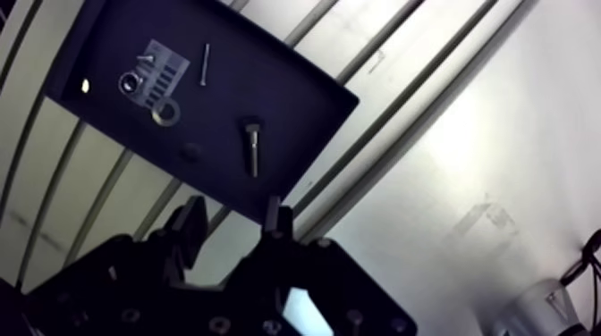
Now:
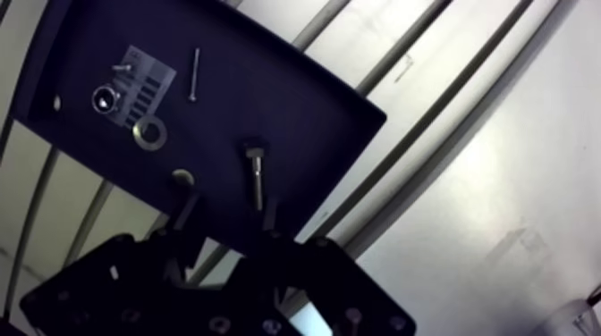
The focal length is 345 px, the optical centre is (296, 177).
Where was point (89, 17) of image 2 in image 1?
[117, 15]
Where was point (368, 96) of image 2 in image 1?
[346, 85]
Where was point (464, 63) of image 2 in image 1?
[430, 57]
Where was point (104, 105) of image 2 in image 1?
[128, 87]
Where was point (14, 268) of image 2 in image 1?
[32, 236]
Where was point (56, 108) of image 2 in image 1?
[85, 90]
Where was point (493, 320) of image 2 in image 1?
[465, 290]
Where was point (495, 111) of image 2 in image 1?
[457, 98]
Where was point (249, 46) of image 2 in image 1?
[249, 42]
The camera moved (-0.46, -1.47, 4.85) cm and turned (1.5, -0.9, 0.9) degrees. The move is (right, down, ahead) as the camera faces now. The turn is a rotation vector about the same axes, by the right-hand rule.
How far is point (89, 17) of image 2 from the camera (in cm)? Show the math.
Match in image 1: (117, 15)
Lens distortion: too large to triangulate
Depth by eye ≈ 17.1 cm
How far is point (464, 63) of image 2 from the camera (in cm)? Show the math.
Match in image 1: (430, 57)
Lens distortion: too large to triangulate
Depth by eye ≈ 21.2 cm
